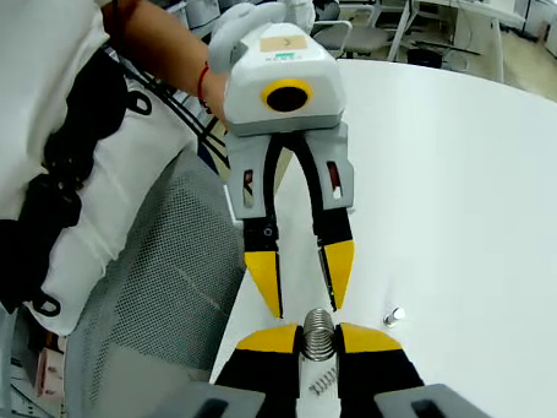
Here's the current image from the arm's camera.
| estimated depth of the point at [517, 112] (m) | 0.376 |
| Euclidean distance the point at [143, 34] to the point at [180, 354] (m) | 0.402 |
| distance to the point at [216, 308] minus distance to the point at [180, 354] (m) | 0.052 |
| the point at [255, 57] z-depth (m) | 0.120 |
